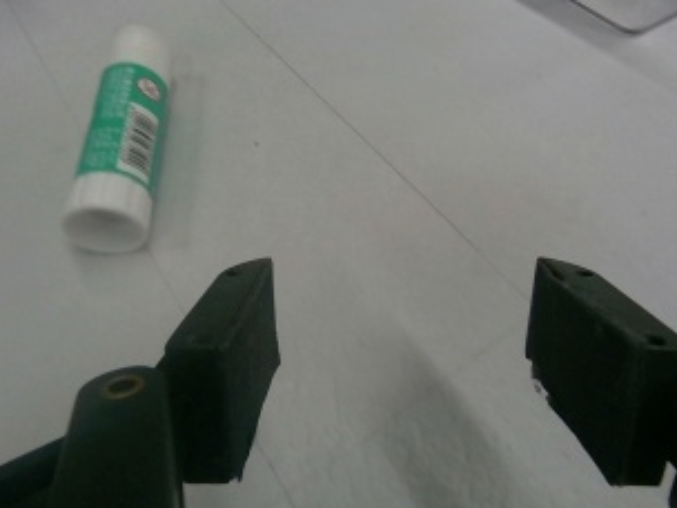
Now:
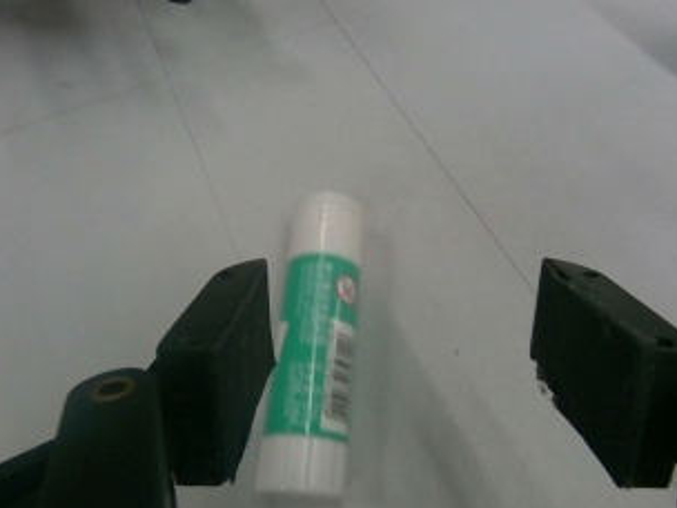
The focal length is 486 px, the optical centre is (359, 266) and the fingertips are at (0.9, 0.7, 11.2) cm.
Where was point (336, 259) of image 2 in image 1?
[140, 67]
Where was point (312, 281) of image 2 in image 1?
[115, 79]
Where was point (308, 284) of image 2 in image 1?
[111, 81]
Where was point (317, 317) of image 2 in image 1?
[116, 100]
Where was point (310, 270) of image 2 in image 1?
[114, 73]
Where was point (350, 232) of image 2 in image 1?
[156, 54]
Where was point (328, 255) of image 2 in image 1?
[132, 63]
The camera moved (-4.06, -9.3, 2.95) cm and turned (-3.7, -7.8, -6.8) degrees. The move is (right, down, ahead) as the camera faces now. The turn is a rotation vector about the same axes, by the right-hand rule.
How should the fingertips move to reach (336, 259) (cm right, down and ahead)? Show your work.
In image 1: (140, 67)
Lens distortion: small
With the camera's turn undone = (140, 67) rotated by (3.7, 7.8, 6.8) degrees = (236, 19)
Shift in y = 19 - 259 = -240 px
Pixels from centre = 19 - 266 = -247 px
Depth = (focal length * move down - pixels from centre * move ahead) / shift = (486 * (-9.3) - (-247) * 2.95) / (-240) = (-4519.8 - (-728.65)) / (-240) = -3791.15 / (-240) = 15.8 cm
Right of the camera = (x - centre x) * depth / focal length = (336 - 359) * 15.8 / 486 = -0.7 cm
Down from the camera = (y - centre y) * depth / focal length = (259 - 266) * 15.8 / 486 = -0.2 cm
Offset = (right, down, depth) - fingertips = (-0.7, -0.2, 15.8) - (0.9, 0.7, 11.2) = (-1.6, -0.9, 4.6) cm
If I closed now, would that point be between the fingertips? no
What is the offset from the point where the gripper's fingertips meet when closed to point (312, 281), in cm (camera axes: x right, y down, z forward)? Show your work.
In image 1: (115, 79)
Lens distortion: small
With the camera's turn undone = (115, 79) rotated by (3.7, 7.8, 6.8) degrees = (212, 30)
Shift in y = 30 - 281 = -251 px
Pixels from centre = 30 - 266 = -236 px
Depth = (focal length * move down - pixels from centre * move ahead) / shift = (486 * (-9.3) - (-236) * 2.95) / (-251) = (-4519.8 - (-696.2)) / (-251) = -3823.6 / (-251) = 15.2 cm
Right of the camera = (x - centre x) * depth / focal length = (312 - 359) * 15.2 / 486 = -1.5 cm
Down from the camera = (y - centre y) * depth / focal length = (281 - 266) * 15.2 / 486 = 0.5 cm
Offset = (right, down, depth) - fingertips = (-1.5, 0.5, 15.2) - (0.9, 0.7, 11.2) = (-2.4, -0.2, 4.0) cm
If I closed now, would that point be between the fingertips? no
